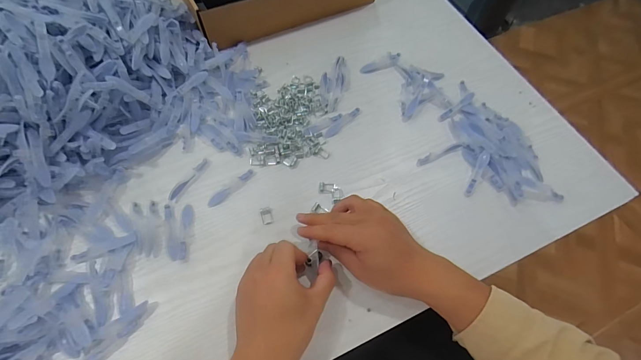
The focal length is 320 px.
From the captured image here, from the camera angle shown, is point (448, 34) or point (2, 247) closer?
point (2, 247)

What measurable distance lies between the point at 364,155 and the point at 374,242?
6.70 inches

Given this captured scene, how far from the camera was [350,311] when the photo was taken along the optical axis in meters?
0.388

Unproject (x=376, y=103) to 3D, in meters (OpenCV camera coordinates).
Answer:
(0.093, -0.129, 0.529)

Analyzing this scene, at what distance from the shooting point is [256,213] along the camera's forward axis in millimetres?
441

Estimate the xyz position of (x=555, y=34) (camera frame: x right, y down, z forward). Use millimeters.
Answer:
(1114, -688, 1500)

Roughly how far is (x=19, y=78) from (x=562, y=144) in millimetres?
749

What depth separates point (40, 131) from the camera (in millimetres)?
403

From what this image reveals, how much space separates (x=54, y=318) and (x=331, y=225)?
1.077 feet

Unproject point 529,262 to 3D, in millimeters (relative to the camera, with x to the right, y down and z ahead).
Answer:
(728, 288, 1105)

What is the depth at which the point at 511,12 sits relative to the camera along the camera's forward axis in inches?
57.66

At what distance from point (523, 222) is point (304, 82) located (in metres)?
0.396

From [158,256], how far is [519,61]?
1.748 meters

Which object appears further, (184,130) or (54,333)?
(184,130)

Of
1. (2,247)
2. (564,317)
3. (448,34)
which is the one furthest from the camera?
(564,317)

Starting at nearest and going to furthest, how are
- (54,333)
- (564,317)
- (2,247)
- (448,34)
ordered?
(54,333), (2,247), (448,34), (564,317)

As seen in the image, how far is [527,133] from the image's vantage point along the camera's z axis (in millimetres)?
494

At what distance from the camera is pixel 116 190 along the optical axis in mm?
443

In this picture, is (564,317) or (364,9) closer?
(364,9)

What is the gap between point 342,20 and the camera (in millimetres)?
614

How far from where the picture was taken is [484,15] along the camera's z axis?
4.415 feet

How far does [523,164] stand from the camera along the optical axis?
47.6cm

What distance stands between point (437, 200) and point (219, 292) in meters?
0.319
